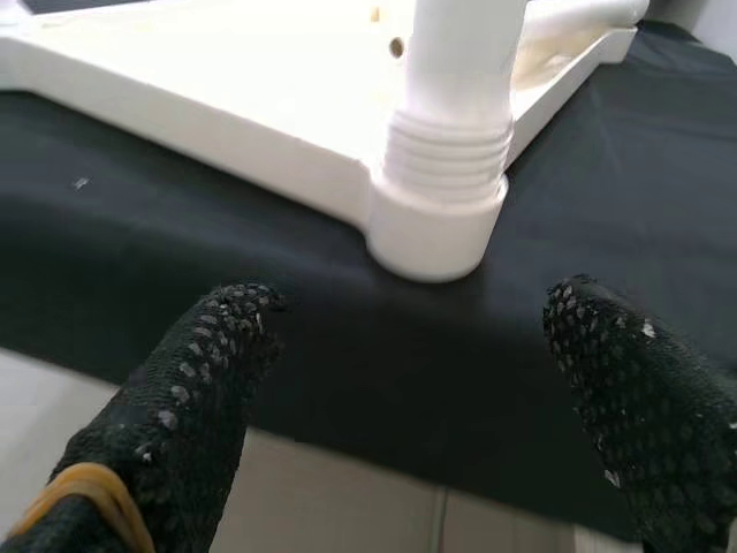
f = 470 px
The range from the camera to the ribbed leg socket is 174 millimeters.
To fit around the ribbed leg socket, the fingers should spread 52 millimeters.
